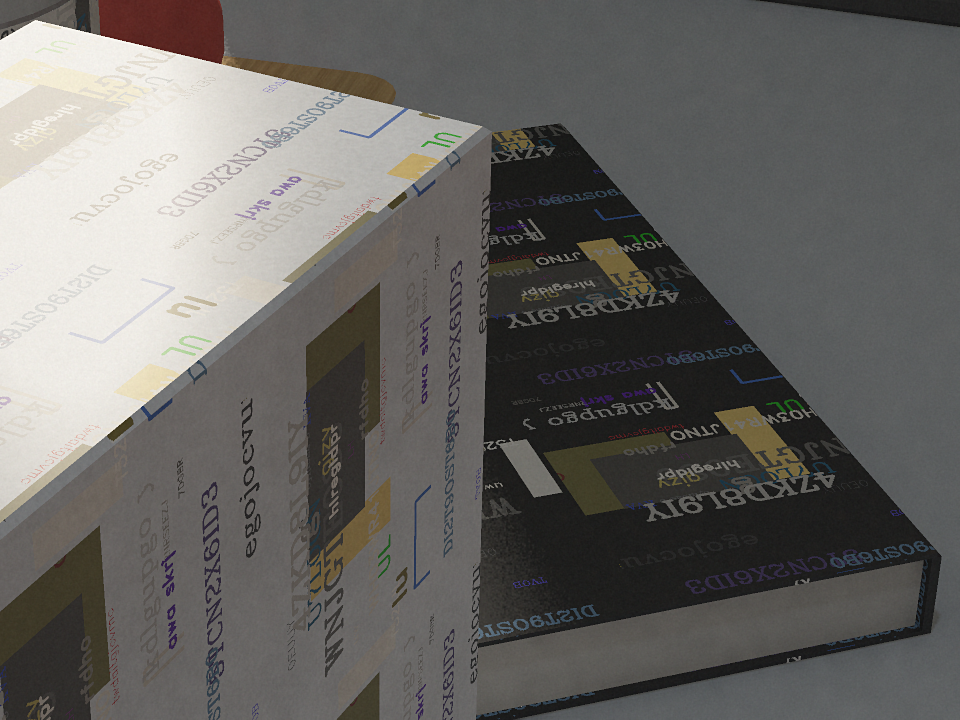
> Tell me whether the surface at (x=644, y=342) is closer to the camera than the surface at (x=402, y=93).
yep
> how far the surface at (x=290, y=93) from the surface at (x=768, y=594)
Reply in plain English.
Straight-line distance, the surface at (x=290, y=93) to the surface at (x=768, y=594): 19 cm.
> Is the surface at (x=290, y=93) or is the surface at (x=660, y=358) the farther one from the camera? Answer in a sentence.
Of the surface at (x=290, y=93) and the surface at (x=660, y=358), the more distant from the viewpoint is the surface at (x=660, y=358).
> If you stretched a string from the surface at (x=472, y=718) straight to the surface at (x=644, y=342), how long would it be? Answer in a sentence.
The segment joining the surface at (x=472, y=718) and the surface at (x=644, y=342) has a length of 21 cm.
> Which one is farther, camera-wise: the surface at (x=768, y=594) or the surface at (x=472, y=718)? Answer in a sentence.
Depth comparison of the surface at (x=768, y=594) and the surface at (x=472, y=718): the farther is the surface at (x=768, y=594).
> Measure the straight-line distance from the surface at (x=660, y=358) to the surface at (x=126, y=576). Answer in a sentence.
The estimated distance from the surface at (x=126, y=576) to the surface at (x=660, y=358) is 30 cm.
> How far off is the surface at (x=126, y=576) from whoever took this picture? Answer in a sentence.
The distance between the camera and the surface at (x=126, y=576) comes out to 23 cm.
